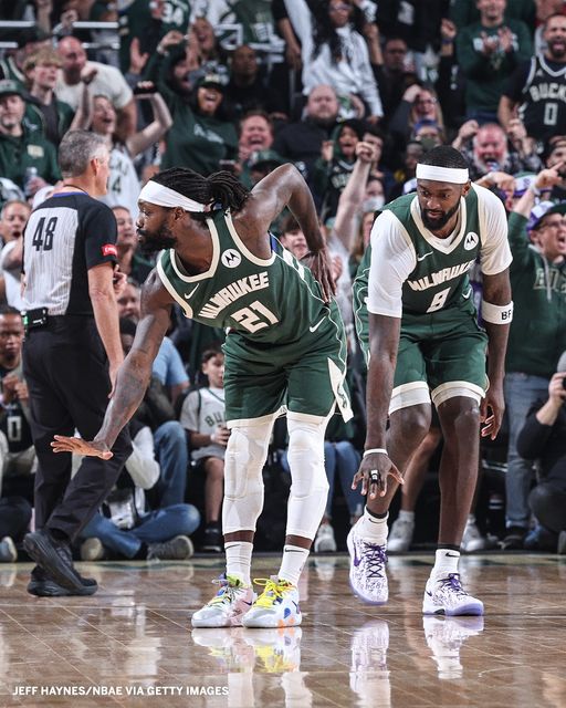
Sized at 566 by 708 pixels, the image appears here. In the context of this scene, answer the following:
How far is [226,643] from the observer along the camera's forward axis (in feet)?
27.3

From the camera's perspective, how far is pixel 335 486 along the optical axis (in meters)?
16.2

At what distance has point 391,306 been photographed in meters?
9.45

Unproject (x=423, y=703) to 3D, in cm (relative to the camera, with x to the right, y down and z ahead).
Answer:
(35, 87, 646)

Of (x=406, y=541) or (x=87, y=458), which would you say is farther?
(x=406, y=541)

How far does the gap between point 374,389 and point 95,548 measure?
220 inches

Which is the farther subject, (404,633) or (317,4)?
(317,4)

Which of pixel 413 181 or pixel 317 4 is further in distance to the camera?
pixel 317 4

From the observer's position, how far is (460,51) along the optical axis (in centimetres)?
2295

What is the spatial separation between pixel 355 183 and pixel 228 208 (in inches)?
338

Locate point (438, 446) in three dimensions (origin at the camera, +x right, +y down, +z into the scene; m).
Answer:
(0.98, 0.58, 16.41)

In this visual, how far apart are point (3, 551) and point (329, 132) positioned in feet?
24.7

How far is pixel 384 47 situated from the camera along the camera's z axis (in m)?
24.0

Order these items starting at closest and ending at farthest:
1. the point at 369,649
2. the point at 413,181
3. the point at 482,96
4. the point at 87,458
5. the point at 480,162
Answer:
1. the point at 369,649
2. the point at 87,458
3. the point at 413,181
4. the point at 480,162
5. the point at 482,96

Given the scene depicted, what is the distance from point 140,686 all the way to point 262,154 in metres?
12.8

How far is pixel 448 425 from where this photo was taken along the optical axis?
9.88 metres

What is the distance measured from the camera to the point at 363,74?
2250 cm

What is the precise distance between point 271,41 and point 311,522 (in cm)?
1410

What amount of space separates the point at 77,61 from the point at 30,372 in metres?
8.39

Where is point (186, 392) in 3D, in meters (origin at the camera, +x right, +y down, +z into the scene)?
(-0.59, 0.23, 15.93)

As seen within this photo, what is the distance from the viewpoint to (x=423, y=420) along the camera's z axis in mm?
9914

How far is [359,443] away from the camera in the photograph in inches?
658

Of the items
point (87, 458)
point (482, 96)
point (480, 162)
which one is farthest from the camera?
point (482, 96)
